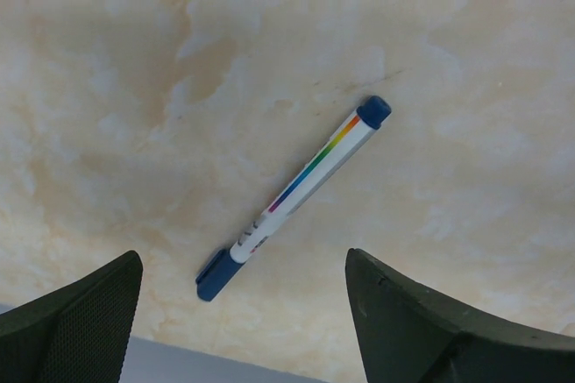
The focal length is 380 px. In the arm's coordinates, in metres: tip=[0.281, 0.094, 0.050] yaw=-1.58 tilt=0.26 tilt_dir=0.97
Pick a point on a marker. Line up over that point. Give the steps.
Marker: at (362, 123)
Going straight down, the gripper lands at: (260, 202)
Gap right in the picture ≈ 0.037 m
Gap up in the picture ≈ 0.048 m
Picture right, in the arm's axes = (cos(yaw), sin(yaw)) = (cos(-1.58), sin(-1.58)) = (-0.009, -1.000)
Picture up, in the arm's axes = (-sin(yaw), cos(yaw)) = (1.000, -0.009)
Move = gap right · picture right + gap up · picture up = 0.037 · (-0.009, -1.000) + 0.048 · (1.000, -0.009) = (0.048, -0.037) m
Goal = tip + move = (0.281, 0.094) + (0.048, -0.037) = (0.329, 0.057) m
Distance to move = √(0.048² + (-0.037)²) = 0.061 m
Already lined up (within 0.02 m)? 0.061 ≥ 0.02, so no
